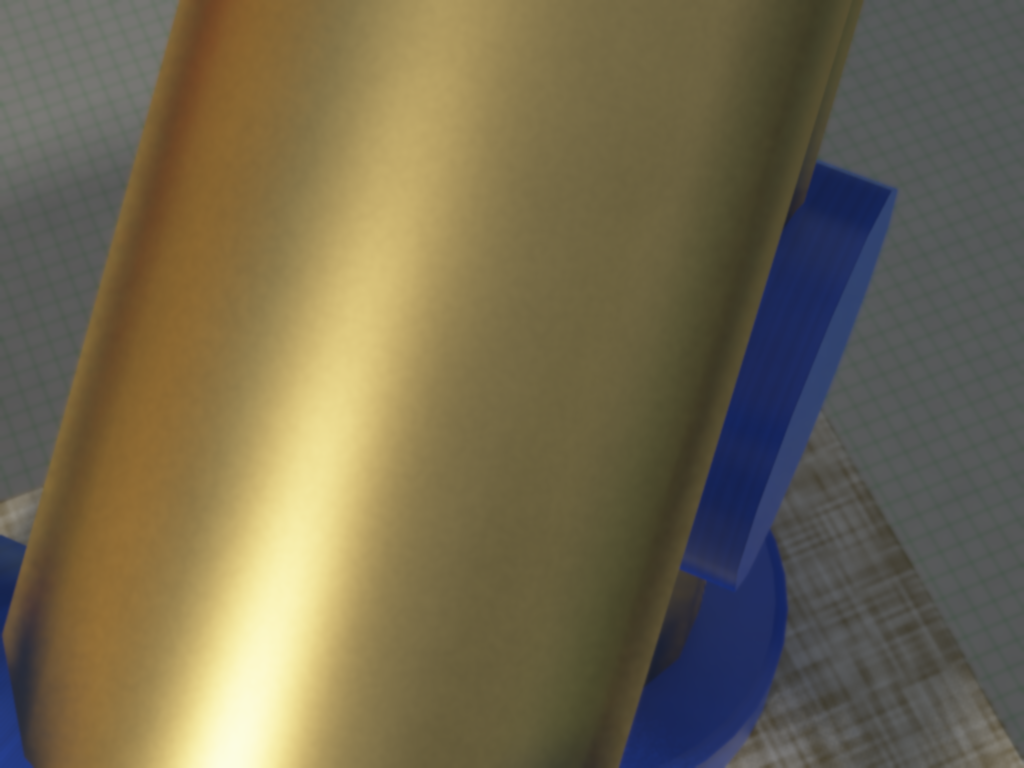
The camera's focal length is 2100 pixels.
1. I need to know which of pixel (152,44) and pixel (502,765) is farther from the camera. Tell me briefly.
Pixel (152,44) sits farther back.
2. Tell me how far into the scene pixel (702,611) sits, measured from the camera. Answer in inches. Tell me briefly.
It's about 23.3 inches away.
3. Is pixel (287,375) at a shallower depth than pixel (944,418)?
yes
